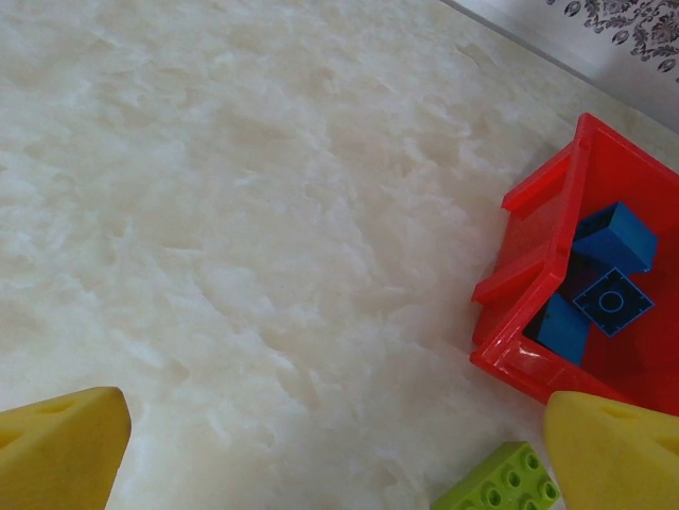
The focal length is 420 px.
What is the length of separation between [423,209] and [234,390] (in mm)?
179

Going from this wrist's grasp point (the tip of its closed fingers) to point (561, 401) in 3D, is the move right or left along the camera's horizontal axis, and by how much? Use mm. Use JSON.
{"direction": "right", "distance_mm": 48}

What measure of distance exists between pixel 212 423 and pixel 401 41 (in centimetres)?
35.2

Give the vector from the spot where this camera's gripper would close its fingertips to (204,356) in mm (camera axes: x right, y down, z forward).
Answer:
(-67, 16, 122)

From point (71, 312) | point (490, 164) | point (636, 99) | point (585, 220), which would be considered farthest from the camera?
point (636, 99)

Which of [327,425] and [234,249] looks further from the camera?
[234,249]

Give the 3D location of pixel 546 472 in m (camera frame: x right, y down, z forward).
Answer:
(0.116, 0.116, 0.224)

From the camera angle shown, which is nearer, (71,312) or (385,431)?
(71,312)

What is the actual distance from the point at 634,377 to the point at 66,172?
1.201 ft

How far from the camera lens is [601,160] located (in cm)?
28.6

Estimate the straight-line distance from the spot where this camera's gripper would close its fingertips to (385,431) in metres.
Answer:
0.15

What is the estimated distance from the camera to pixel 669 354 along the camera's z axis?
0.820 feet

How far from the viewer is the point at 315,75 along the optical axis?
0.33 metres

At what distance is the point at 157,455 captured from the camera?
7.54 inches

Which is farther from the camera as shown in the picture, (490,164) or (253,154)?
(490,164)

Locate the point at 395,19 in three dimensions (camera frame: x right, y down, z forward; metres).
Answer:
(0.059, -0.226, 0.392)

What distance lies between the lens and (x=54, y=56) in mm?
263

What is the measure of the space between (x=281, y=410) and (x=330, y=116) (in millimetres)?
211

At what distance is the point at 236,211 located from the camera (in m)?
0.26

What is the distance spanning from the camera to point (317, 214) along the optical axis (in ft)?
0.90

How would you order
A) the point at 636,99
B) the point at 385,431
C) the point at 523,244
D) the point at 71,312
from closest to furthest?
the point at 71,312 < the point at 385,431 < the point at 523,244 < the point at 636,99

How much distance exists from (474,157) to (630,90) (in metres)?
0.27

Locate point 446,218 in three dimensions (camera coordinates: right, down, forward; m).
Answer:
(0.084, -0.029, 0.307)

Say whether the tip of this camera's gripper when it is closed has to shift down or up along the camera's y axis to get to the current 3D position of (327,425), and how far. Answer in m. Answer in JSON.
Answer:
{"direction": "down", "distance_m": 0.054}

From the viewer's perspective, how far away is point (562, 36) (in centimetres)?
44.5

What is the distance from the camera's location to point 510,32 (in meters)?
0.46
